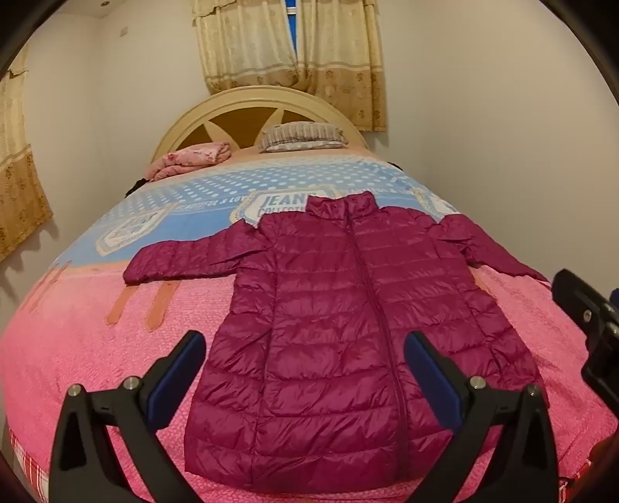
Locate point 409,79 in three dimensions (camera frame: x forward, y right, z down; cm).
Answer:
(144.3, 93.5, -160.4)

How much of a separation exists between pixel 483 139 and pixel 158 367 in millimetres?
1839

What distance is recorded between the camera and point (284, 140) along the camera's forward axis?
148.9 cm

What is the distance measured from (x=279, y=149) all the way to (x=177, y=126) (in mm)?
987

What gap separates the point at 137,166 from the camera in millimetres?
1742

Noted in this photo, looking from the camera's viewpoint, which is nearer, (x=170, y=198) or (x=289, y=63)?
(x=170, y=198)

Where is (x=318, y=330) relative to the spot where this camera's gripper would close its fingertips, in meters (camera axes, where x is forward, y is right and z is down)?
(0.172, 0.022, 0.052)

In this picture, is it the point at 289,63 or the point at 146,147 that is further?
the point at 146,147

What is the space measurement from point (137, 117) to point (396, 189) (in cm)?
225.7

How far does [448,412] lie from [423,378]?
0.021 m

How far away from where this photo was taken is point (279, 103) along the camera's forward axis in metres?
1.549

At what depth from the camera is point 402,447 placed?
174 mm

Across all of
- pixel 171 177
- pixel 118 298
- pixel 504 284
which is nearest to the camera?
pixel 504 284

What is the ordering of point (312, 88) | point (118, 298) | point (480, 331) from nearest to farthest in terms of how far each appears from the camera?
point (480, 331), point (118, 298), point (312, 88)

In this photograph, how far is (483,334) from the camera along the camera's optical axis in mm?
253

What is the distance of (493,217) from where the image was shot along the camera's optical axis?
46.72 inches

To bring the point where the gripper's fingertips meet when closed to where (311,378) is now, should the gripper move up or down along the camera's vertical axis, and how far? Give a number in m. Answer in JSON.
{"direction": "down", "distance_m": 0.096}

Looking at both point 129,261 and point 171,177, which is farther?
point 171,177

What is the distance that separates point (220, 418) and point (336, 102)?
6.703 feet

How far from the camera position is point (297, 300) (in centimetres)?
34.8

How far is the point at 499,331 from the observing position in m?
0.242

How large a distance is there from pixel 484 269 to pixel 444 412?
453mm

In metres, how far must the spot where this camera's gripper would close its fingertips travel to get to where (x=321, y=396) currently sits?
0.149

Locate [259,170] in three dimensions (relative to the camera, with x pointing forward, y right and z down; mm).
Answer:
(1091, -212, -459)

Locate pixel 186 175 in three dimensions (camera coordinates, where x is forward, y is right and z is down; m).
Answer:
(1.252, -0.704, -0.533)

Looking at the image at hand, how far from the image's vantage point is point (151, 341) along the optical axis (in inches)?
12.17

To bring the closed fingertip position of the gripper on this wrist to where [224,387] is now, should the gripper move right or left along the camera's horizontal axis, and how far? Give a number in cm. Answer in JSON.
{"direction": "left", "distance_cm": 9.3}
